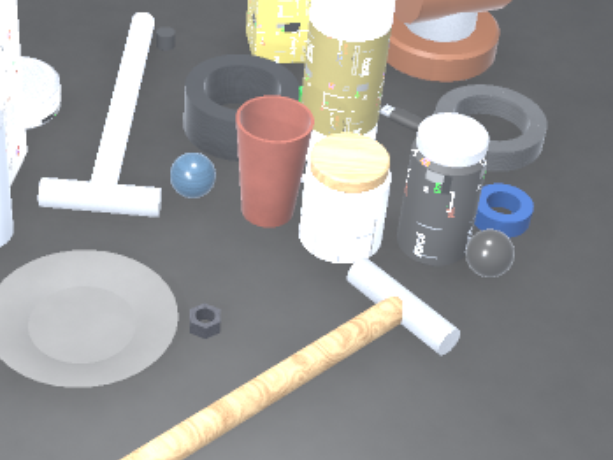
> Under 2 feet from the camera, pixel <515, 97>? Reply YES or NO.
NO
> Under 7.8 feet from the camera, pixel <527, 113>? Reply YES or NO.
YES
> Under 2 feet from the camera, the plate at pixel <81, 318>? Reply YES or NO.
NO
> Under 2 feet from the camera, pixel <273, 216>? Reply YES or NO.
NO
> Under 8.7 feet from the camera, pixel <339, 137>? Reply YES or NO.
YES
